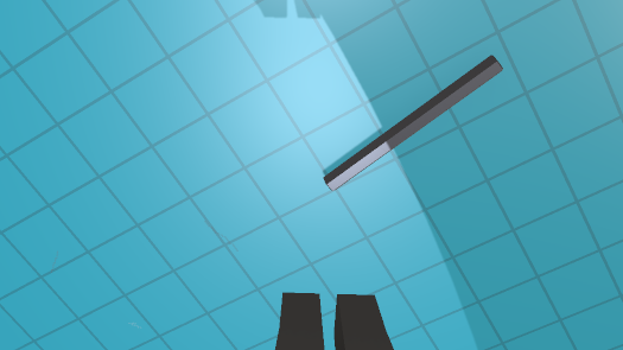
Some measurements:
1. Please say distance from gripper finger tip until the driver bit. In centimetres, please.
10.2
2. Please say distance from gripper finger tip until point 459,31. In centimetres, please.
11.6
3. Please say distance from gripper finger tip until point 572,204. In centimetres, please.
14.3
